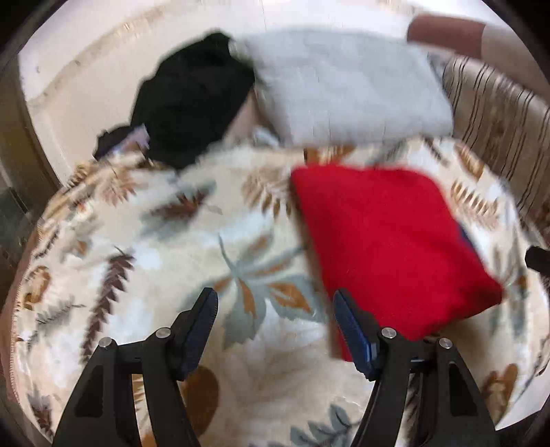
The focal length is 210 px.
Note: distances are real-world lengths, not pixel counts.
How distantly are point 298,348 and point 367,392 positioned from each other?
8.2cm

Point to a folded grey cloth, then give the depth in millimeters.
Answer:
(347, 86), 360 millimeters

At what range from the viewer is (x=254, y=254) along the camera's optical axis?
0.263 metres

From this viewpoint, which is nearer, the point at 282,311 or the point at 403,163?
the point at 282,311

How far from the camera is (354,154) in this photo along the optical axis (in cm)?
40.5

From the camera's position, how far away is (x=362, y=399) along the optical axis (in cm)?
13.3

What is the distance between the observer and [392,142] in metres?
0.406

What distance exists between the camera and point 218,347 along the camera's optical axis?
7.27 inches

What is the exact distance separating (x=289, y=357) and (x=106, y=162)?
27.45 inches

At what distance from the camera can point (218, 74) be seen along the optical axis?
43.4 centimetres

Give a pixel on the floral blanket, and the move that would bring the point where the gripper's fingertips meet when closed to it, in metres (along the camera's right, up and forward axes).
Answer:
(165, 248), offset (-0.157, 0.018, 0.145)

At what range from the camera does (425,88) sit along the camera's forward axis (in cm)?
37.2

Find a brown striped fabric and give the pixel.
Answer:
(498, 113)

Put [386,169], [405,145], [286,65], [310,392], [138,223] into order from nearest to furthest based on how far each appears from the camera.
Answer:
[310,392] < [386,169] < [138,223] < [286,65] < [405,145]

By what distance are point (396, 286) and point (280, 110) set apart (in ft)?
1.226

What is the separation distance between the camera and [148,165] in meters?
0.447

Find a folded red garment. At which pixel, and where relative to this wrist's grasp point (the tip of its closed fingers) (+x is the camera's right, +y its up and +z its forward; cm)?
(388,248), offset (10.9, 2.4, 4.9)

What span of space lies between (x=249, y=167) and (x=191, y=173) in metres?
0.131

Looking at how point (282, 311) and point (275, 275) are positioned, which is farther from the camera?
point (275, 275)

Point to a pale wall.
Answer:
(86, 62)

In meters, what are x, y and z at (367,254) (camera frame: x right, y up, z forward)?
(0.085, -0.017, 0.177)

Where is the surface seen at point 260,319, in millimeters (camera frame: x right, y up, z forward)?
(-15, -86, 206)
